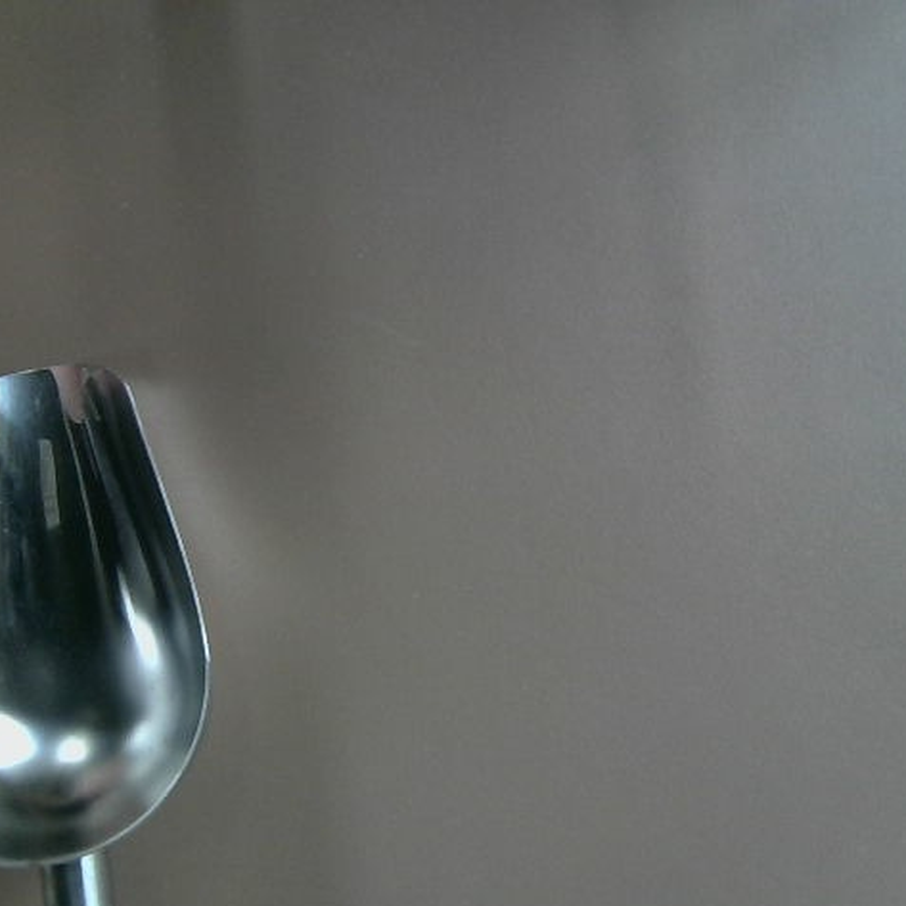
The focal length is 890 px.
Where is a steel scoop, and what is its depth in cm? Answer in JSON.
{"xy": [39, 625], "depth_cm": 26.7}
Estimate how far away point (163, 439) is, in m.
0.29
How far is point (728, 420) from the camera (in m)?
0.29
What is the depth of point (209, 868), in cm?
29.1
